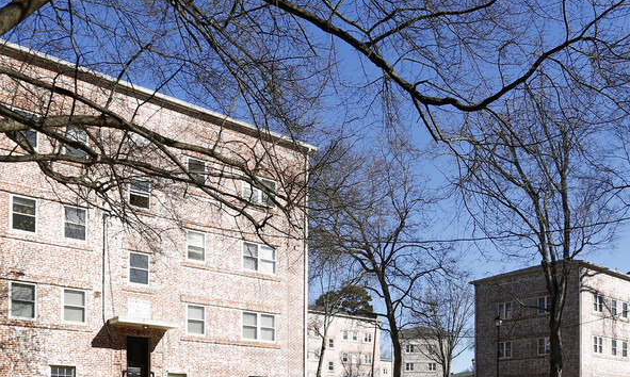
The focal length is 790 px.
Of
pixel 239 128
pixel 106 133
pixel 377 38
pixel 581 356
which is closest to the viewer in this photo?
pixel 377 38

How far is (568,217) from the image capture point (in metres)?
23.4

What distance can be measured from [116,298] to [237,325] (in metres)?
5.17

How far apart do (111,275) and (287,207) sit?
58.5 feet

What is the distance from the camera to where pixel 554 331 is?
41702 millimetres

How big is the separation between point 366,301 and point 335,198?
52.3 m

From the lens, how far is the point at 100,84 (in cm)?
1117

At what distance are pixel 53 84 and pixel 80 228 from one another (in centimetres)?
1692

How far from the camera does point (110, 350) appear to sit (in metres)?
27.4

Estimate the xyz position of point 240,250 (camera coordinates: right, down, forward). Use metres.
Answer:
(-2.94, 2.55, 31.98)

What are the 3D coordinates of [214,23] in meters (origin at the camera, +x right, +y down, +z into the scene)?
(-1.10, -1.84, 9.32)

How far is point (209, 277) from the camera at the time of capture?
30.6m

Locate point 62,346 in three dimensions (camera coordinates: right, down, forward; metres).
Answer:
(-8.14, 5.20, 26.23)

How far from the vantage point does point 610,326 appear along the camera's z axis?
4786 cm

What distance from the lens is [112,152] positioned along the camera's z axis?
15.5 m

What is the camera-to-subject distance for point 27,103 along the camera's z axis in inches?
555

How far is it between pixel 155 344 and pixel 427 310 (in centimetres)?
2834

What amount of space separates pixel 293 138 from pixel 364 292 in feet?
155

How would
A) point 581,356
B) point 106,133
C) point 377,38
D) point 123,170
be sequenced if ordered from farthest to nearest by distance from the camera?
point 581,356 → point 106,133 → point 123,170 → point 377,38

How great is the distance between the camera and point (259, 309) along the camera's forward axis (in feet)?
105

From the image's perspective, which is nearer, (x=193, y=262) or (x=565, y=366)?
(x=193, y=262)

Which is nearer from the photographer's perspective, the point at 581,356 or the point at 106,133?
the point at 106,133

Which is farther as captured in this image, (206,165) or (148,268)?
(148,268)
